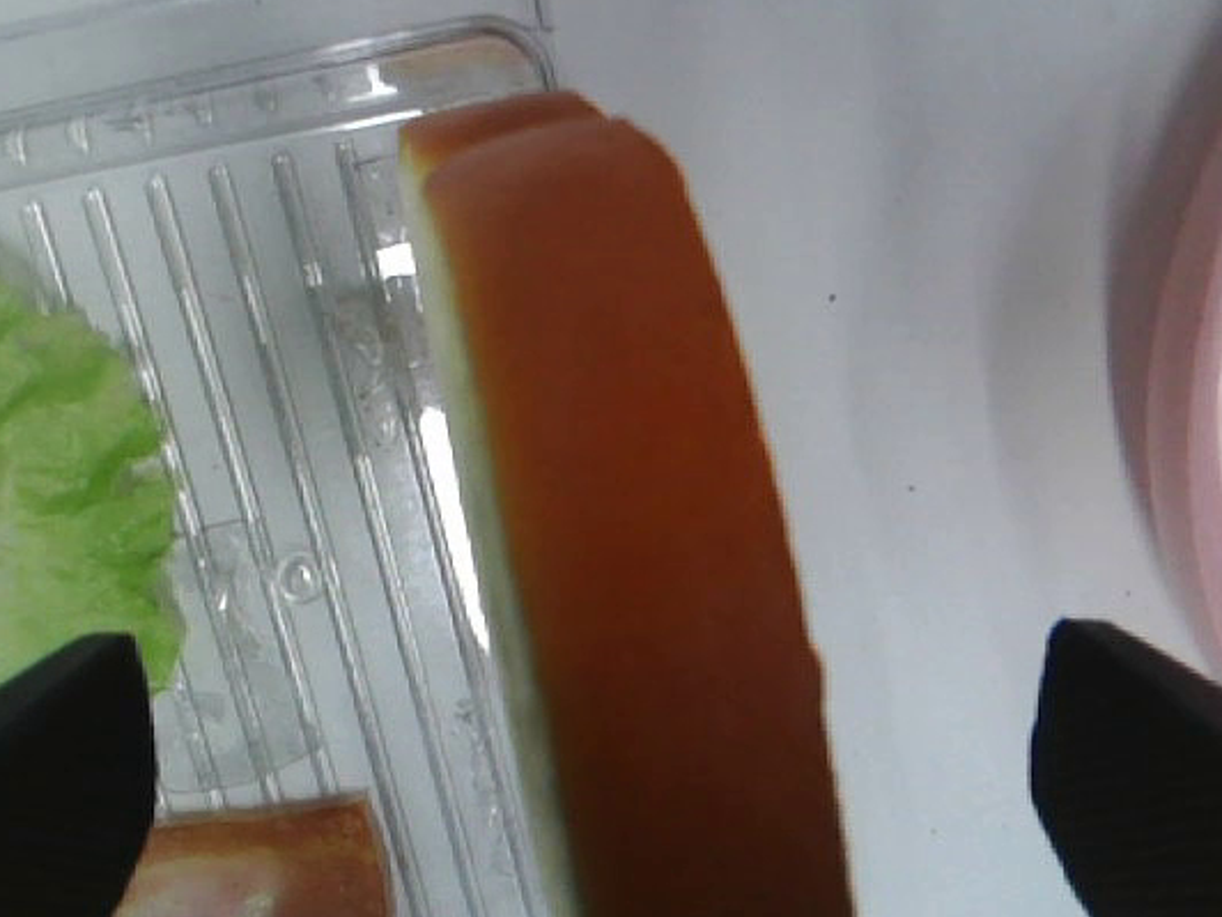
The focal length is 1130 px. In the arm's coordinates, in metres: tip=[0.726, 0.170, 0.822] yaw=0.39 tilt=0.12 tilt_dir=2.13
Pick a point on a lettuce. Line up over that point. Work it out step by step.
Lettuce: at (17, 495)
Where the gripper would land: (593, 452)
Gap right in the image: about -0.101 m
Gap up in the image: about -0.005 m
Image right, in the arm's axes = (cos(yaw), sin(yaw)) = (cos(0.39), sin(0.39)) = (0.925, 0.380)
Image up, in the arm's axes = (-sin(yaw), cos(yaw)) = (-0.380, 0.925)
Move = gap right * image right + gap up * image up = -0.101 * (0.925, 0.380) + (-0.005) * (-0.380, 0.925) = (-0.092, -0.043) m
Goal = tip + move = (0.726, 0.170) + (-0.092, -0.043) = (0.634, 0.127) m
Distance to move = sqrt((-0.092)^2 + (-0.043)^2) = 0.102 m
Lined up to begin with (within 0.02 m)? 0.102 >= 0.02, so no
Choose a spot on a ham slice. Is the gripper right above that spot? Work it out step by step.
Ham slice: at (253, 908)
Where the gripper would land: (593, 452)
Gap right in the image: about -0.065 m
Gap up in the image: about -0.092 m
Image right, in the arm's axes = (cos(yaw), sin(yaw)) = (cos(0.39), sin(0.39)) = (0.925, 0.380)
Image up, in the arm's axes = (-sin(yaw), cos(yaw)) = (-0.380, 0.925)
Move = gap right * image right + gap up * image up = -0.065 * (0.925, 0.380) + (-0.092) * (-0.380, 0.925) = (-0.025, -0.110) m
Goal = tip + move = (0.726, 0.170) + (-0.025, -0.110) = (0.701, 0.060) m
Distance to move = sqrt((-0.025)^2 + (-0.110)^2) = 0.113 m
Lined up (within 0.02 m)? 0.113 >= 0.02, so no
